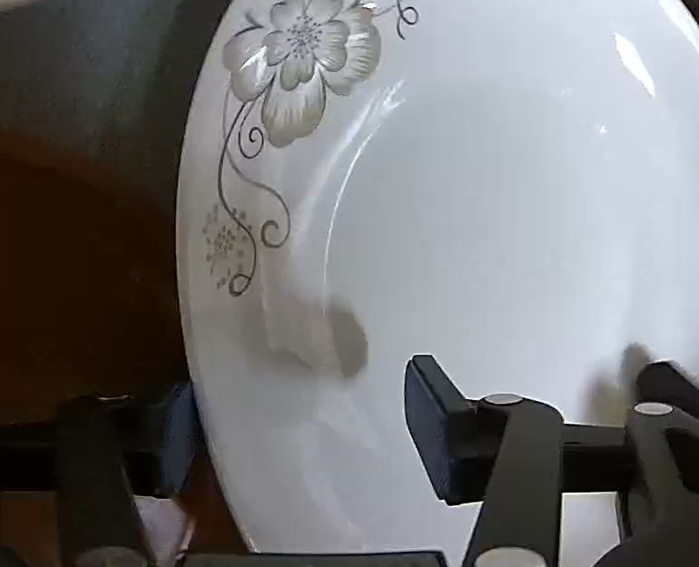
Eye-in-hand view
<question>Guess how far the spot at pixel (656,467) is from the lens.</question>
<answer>8.0 centimetres</answer>
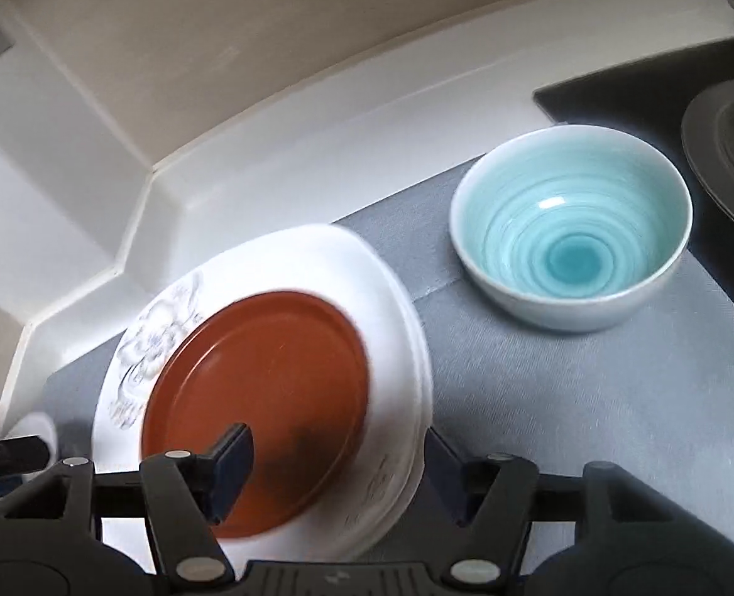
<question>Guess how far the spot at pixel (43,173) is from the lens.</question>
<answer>29.5 centimetres</answer>
